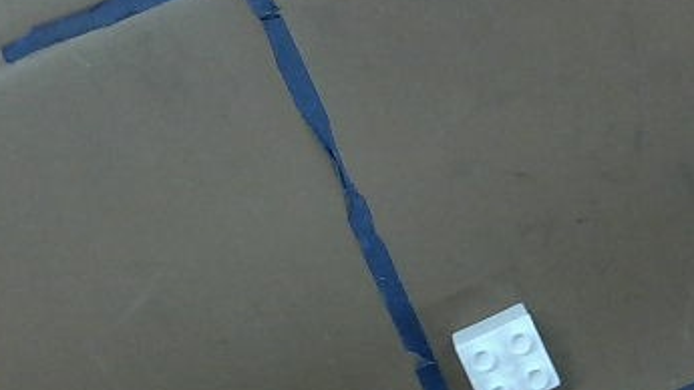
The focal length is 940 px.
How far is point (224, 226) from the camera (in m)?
0.376
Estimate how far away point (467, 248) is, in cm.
37.7
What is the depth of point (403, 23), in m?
0.364
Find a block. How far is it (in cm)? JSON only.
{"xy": [501, 350], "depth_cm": 36.3}
